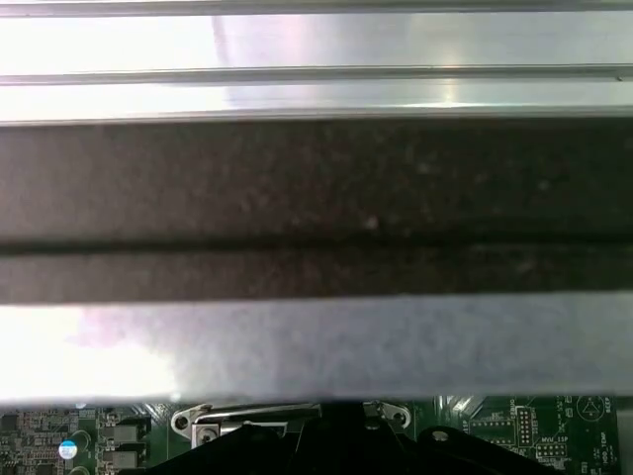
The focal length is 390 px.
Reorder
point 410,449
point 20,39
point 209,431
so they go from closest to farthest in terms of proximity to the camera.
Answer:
1. point 410,449
2. point 209,431
3. point 20,39

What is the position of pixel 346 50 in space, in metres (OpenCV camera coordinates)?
(0.016, -0.103, 0.209)

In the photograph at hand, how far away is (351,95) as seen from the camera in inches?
8.25

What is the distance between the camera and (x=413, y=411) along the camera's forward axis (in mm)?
169

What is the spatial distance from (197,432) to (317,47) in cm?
19.8

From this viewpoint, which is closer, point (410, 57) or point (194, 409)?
point (194, 409)

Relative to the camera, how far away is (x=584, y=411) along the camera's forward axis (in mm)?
170

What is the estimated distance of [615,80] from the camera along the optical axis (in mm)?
208

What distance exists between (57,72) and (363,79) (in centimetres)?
16.4

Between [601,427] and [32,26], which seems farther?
[32,26]

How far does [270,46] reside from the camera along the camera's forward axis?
0.209 m

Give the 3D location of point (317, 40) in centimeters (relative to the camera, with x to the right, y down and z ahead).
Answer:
(0.1, -10.9, 20.9)

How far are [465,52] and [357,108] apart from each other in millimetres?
66

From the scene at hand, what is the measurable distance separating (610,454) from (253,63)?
0.251m

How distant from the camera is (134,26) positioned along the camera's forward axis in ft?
0.684

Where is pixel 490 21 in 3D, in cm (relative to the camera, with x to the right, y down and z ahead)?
(9.4, -12.0, 21.0)

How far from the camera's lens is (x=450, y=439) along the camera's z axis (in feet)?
0.454

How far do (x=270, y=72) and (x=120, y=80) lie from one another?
0.081m

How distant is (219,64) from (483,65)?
14.2 cm

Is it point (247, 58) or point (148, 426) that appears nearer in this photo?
point (148, 426)

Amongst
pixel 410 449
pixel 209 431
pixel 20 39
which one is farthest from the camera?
pixel 20 39

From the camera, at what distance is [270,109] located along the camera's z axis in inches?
8.20

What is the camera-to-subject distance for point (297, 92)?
8.23 inches
